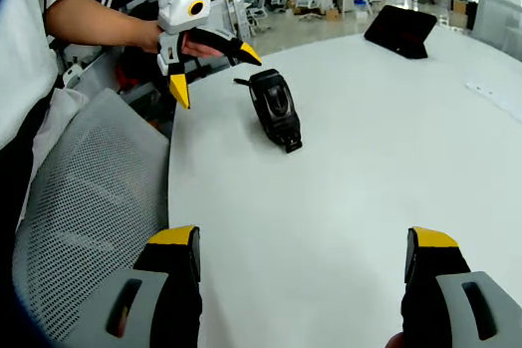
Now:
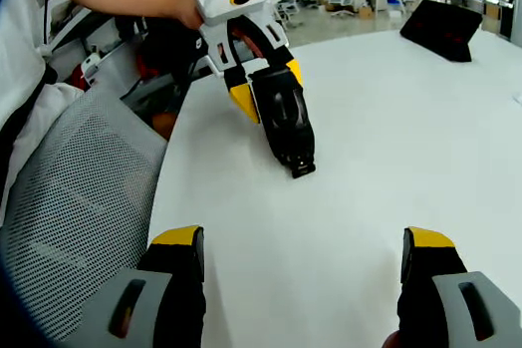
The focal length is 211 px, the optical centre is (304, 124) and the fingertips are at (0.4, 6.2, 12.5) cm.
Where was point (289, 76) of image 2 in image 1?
[279, 77]
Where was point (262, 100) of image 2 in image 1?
[260, 97]
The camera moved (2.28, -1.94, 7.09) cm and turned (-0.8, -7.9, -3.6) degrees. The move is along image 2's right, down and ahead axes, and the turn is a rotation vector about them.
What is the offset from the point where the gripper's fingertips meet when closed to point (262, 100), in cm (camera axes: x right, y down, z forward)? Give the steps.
In image 1: (260, 97)
Lens distortion: small
With the camera's turn undone = (260, 97) rotated by (0.8, 7.9, 3.6) degrees = (291, 93)
Shift in x = 291 - 262 = 29 px
Pixels from centre = 291 - 304 = -13 px
Depth = (focal length * move right - pixels from centre * move ahead) / shift = (211 * 2.28 - (-13) * 7.09) / 29 = (481.08 - (-92.17)) / 29 = 573.25 / 29 = 19.8 cm
Right of the camera = (x - centre x) * depth / focal length = (262 - 304) * 19.8 / 211 = -3.9 cm
Down from the camera = (y - centre y) * depth / focal length = (100 - 124) * 19.8 / 211 = -2.3 cm
Offset = (right, down, depth) - fingertips = (-3.9, -2.3, 19.8) - (0.4, 6.2, 12.5) = (-4.3, -8.5, 7.3) cm
If I closed now, would that point be between the fingertips? no
